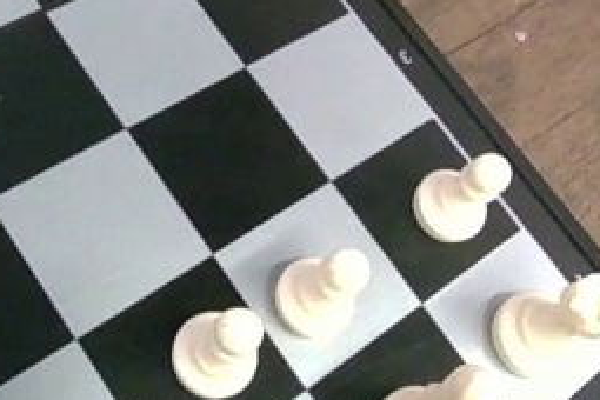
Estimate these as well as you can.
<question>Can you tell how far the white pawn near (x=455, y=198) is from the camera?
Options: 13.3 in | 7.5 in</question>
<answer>7.5 in</answer>
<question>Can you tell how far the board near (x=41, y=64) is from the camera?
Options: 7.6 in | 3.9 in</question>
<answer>7.6 in</answer>
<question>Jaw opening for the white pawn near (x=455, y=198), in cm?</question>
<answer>1.4 cm</answer>
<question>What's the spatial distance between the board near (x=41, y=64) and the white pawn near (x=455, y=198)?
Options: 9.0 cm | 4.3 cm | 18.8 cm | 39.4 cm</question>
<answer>9.0 cm</answer>
